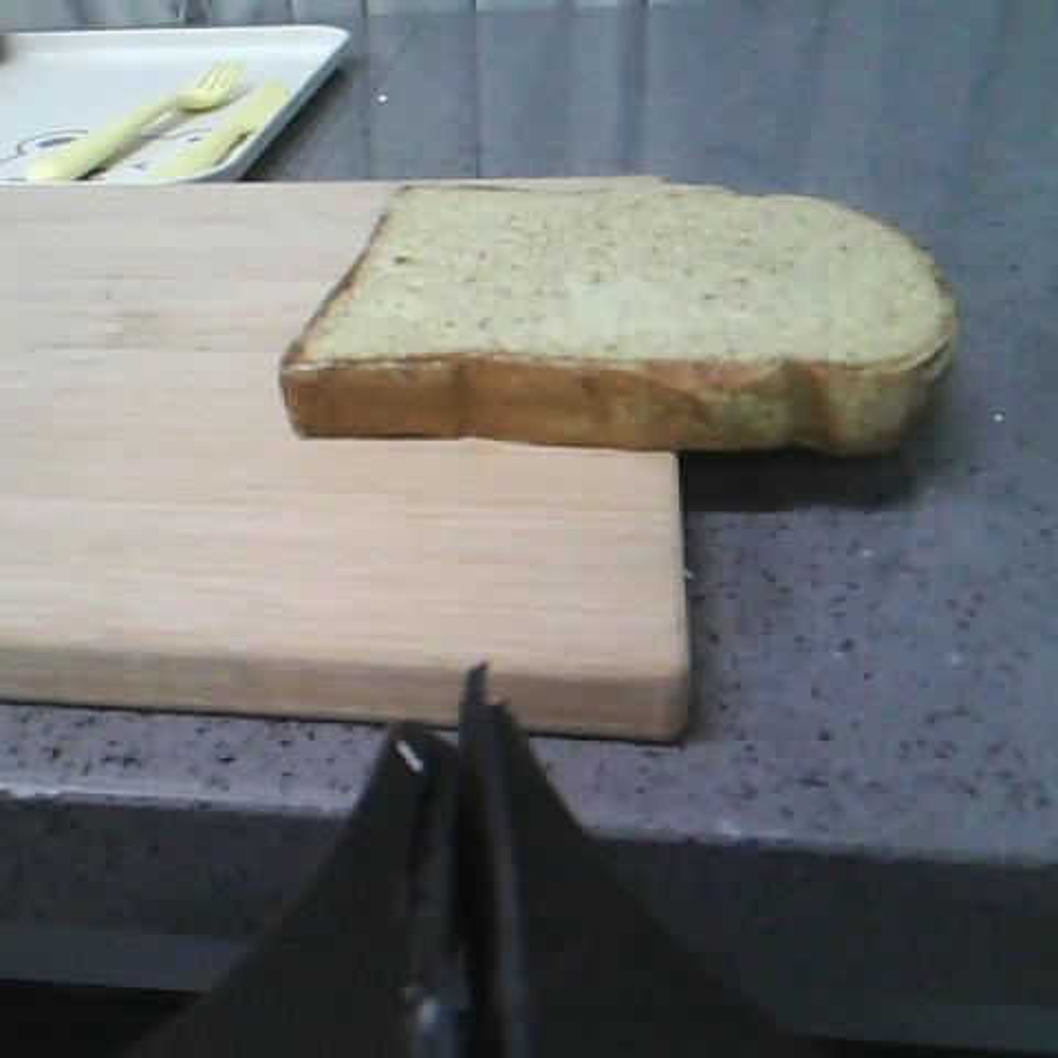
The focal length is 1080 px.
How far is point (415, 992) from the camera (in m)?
0.068
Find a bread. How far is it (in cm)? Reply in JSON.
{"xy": [629, 314], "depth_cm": 24.5}
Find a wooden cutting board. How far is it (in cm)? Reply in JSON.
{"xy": [27, 479], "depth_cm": 23.6}
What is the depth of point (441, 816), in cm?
9.2
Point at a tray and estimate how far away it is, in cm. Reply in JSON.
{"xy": [31, 89], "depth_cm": 57.7}
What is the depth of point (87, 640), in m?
0.193
